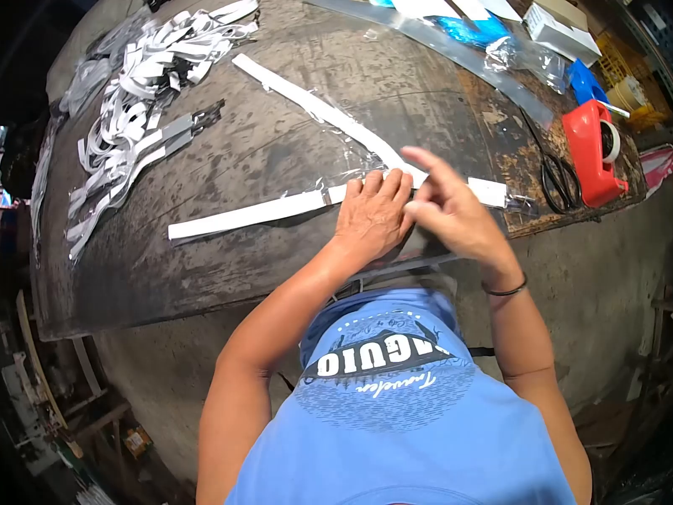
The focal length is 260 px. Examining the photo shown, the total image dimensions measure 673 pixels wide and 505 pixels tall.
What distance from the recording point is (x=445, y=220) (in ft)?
0.83

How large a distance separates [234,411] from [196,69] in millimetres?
658

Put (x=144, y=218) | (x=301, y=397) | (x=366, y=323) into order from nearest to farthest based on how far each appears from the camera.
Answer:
(x=301, y=397) < (x=366, y=323) < (x=144, y=218)

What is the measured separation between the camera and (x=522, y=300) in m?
0.24

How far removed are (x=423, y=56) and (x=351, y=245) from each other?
40.3 centimetres

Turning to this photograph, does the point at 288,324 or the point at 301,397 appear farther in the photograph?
the point at 288,324

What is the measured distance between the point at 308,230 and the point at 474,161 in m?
0.30

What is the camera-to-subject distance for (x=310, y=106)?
1.314ft

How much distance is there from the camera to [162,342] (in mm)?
1312

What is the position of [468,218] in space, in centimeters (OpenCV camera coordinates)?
(13.6, -3.6, 23.9)

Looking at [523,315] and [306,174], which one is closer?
[523,315]

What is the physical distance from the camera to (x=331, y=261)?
338 millimetres

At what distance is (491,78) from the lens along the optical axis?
1.174 ft

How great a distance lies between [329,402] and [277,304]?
141 mm

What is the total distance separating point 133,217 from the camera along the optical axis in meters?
0.45

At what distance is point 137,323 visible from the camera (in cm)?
45.3

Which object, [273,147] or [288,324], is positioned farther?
[273,147]

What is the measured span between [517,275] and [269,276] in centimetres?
35.6

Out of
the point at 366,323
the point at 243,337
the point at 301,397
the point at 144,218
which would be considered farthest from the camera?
the point at 144,218

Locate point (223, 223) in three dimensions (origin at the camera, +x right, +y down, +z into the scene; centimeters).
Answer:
(-19.3, -5.0, 40.7)

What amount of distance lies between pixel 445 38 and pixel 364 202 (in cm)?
42.4

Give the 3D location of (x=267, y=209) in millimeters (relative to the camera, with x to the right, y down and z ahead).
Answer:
(-111, -68, 402)

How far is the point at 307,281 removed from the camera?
1.080ft
